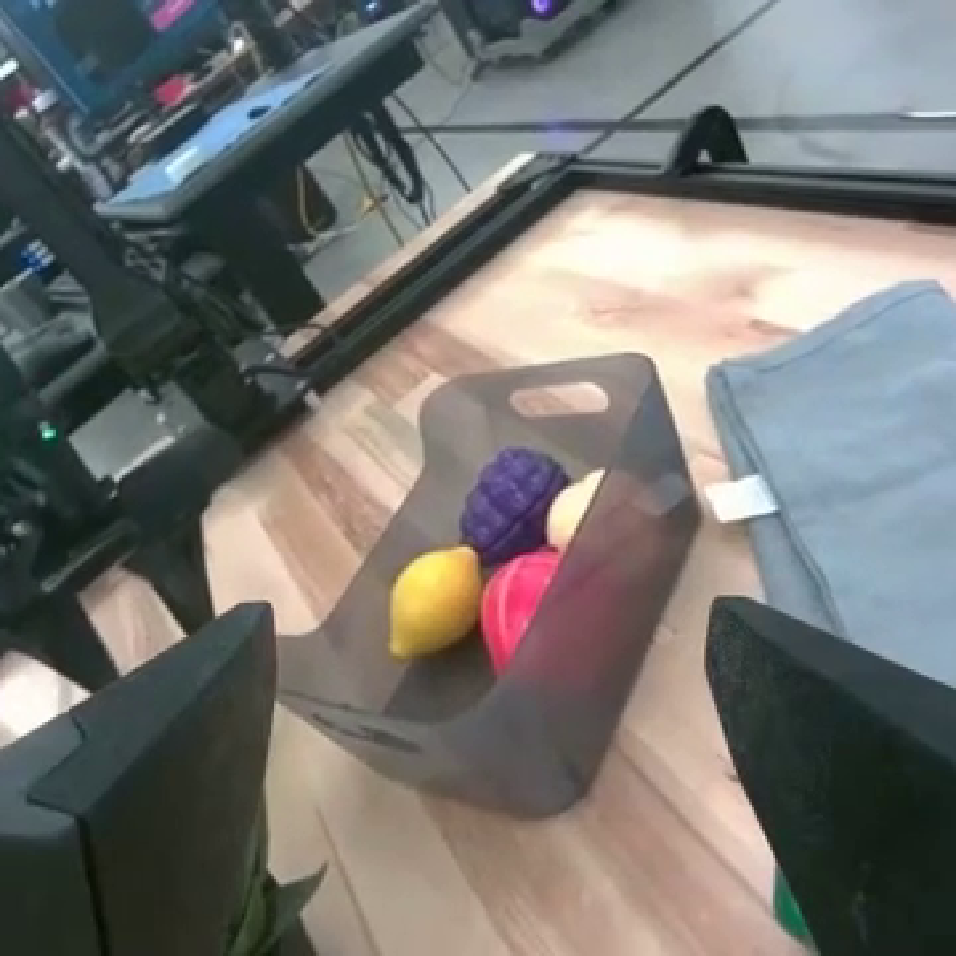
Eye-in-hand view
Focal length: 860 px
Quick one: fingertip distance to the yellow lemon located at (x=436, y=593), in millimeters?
301
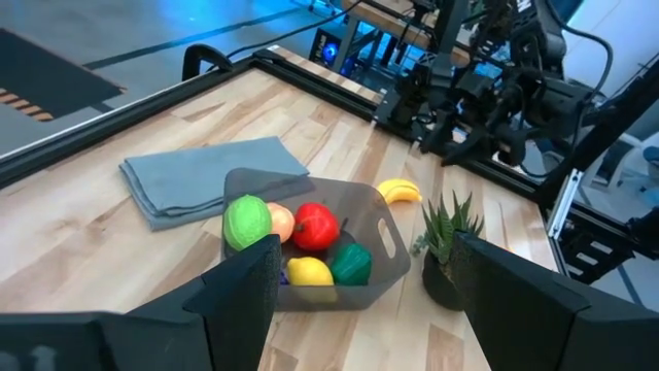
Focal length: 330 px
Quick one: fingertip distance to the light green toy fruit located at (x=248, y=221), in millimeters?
238
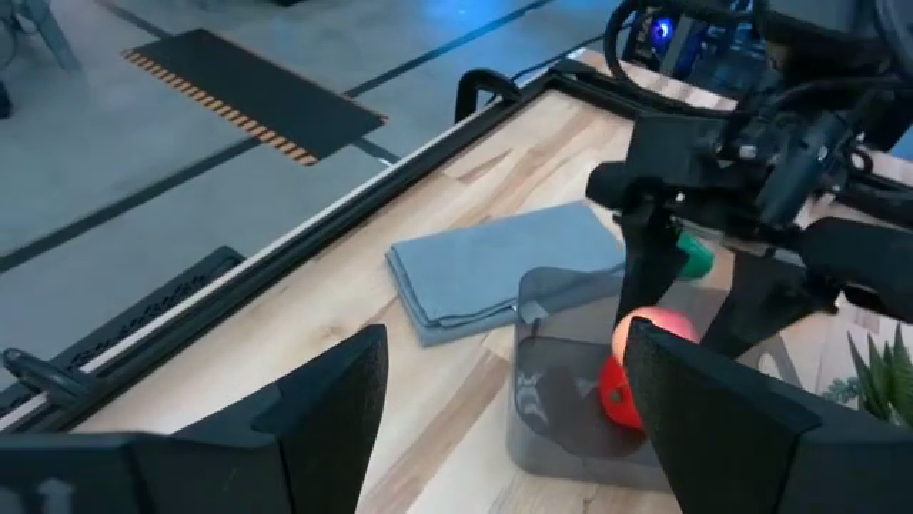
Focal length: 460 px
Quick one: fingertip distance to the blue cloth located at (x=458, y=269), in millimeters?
341
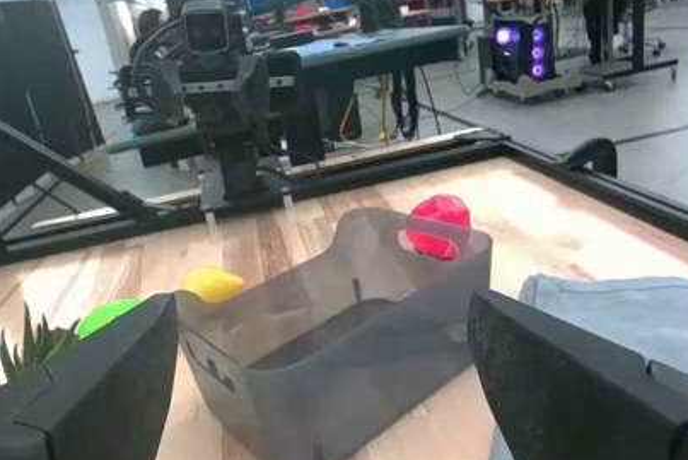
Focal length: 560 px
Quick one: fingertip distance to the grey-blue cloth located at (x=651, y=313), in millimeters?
351
